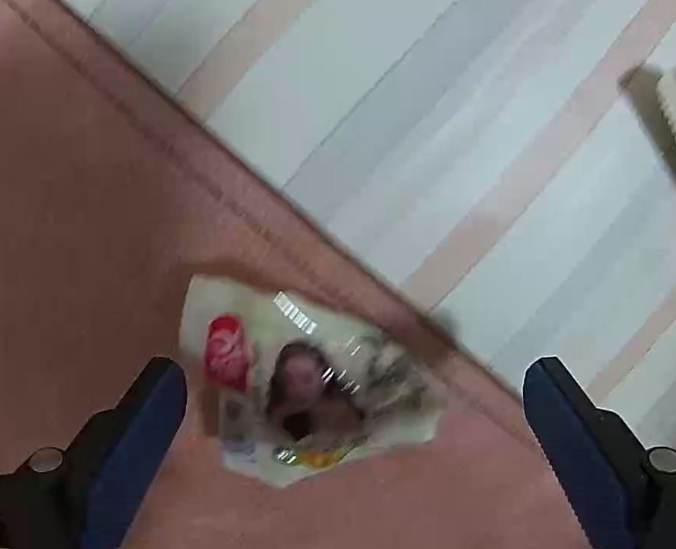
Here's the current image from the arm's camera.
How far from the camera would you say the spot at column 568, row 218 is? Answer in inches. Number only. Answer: 5.4
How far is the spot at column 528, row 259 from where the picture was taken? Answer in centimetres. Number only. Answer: 14.3
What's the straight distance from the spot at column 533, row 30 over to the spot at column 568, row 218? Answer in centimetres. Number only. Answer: 6.0
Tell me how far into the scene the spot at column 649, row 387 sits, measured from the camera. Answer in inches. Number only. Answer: 6.0
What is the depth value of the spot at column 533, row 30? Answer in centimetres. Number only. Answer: 11.9
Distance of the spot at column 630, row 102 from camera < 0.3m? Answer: yes
